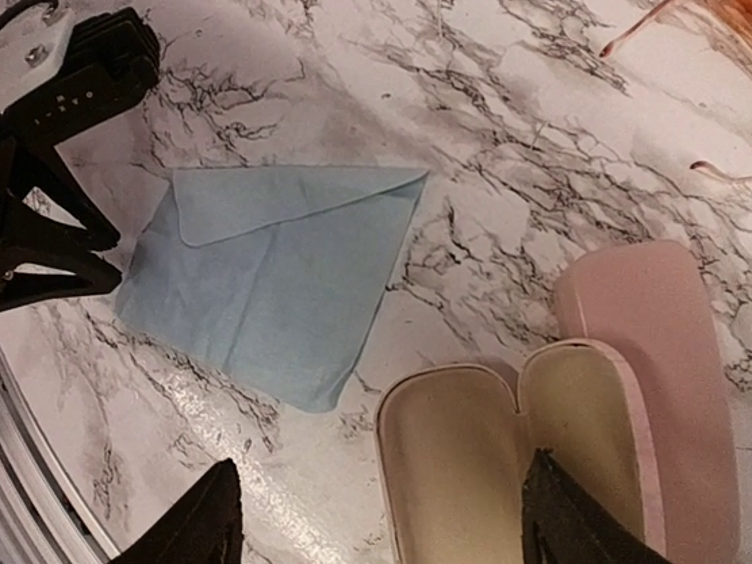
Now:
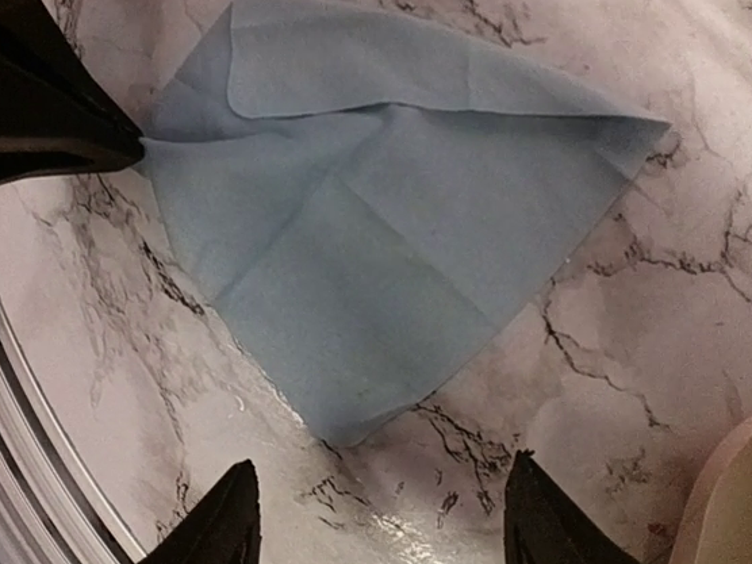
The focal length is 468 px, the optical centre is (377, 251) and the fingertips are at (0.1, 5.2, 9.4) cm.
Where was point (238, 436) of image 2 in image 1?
[136, 414]
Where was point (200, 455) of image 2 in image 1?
[117, 430]
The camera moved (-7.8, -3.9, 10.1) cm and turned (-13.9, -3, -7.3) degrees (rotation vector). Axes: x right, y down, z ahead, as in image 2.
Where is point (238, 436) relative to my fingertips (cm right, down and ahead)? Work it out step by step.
Same point in image 1: (136, 414)
Lens distortion: too large to triangulate
Depth ≈ 12.6 cm
Right of the camera ≈ -4.1 cm
Down from the camera ≈ 5.4 cm
Offset = (right, down, depth) - fingertips = (-4.1, 5.4, 12.6) - (0.1, 5.2, 9.4) = (-4.2, 0.2, 3.2) cm
Between the fingers? no
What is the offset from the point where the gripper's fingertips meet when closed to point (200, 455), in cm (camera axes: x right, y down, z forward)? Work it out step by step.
Same point in image 1: (117, 430)
Lens distortion: too large to triangulate
Depth ≈ 12.6 cm
Right of the camera ≈ -5.4 cm
Down from the camera ≈ 6.2 cm
Offset = (right, down, depth) - fingertips = (-5.4, 6.2, 12.6) - (0.1, 5.2, 9.4) = (-5.5, 1.0, 3.2) cm
Between the fingers? no
